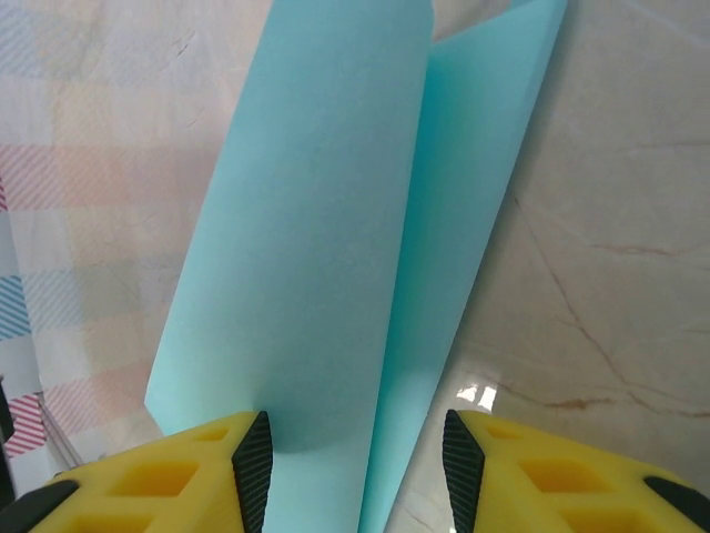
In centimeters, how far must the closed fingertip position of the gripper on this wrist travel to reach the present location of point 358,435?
0.5

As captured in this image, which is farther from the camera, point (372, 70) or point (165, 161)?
point (165, 161)

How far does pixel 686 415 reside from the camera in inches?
2.80

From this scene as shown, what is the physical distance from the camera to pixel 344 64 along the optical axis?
0.249 feet

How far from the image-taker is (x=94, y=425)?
0.390m

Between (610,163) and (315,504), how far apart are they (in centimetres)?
9.5

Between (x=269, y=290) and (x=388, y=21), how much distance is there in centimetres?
5.3

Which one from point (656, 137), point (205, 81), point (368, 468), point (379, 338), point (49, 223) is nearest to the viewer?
point (656, 137)

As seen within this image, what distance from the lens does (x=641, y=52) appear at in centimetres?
6.7

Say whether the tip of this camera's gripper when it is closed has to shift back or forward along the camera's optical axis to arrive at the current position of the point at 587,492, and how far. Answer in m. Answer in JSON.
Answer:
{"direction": "back", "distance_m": 0.030}

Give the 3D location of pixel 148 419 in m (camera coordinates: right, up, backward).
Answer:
(-0.128, -0.096, -0.275)

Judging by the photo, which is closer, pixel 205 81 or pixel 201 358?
pixel 201 358

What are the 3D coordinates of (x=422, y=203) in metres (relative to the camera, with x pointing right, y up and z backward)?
(0.015, 0.014, -0.093)

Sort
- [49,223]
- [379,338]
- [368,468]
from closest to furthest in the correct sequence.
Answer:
1. [379,338]
2. [368,468]
3. [49,223]

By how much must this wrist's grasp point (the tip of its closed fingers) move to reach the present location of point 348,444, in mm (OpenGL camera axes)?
(-2, -5, -5)

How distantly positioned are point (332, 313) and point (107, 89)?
0.216 metres

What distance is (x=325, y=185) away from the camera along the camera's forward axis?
8.1 centimetres

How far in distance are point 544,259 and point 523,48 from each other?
0.039 metres

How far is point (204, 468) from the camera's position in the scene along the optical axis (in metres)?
0.067

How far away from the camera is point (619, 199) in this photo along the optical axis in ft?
0.238

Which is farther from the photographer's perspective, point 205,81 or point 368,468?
point 205,81

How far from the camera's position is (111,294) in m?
0.285

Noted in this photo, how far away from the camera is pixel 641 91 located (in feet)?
0.223

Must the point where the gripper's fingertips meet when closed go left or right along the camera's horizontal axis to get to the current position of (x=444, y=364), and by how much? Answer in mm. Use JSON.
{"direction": "right", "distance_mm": 21}

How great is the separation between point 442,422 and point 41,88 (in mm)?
375

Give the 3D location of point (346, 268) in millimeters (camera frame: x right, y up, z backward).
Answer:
(-1, 0, -85)
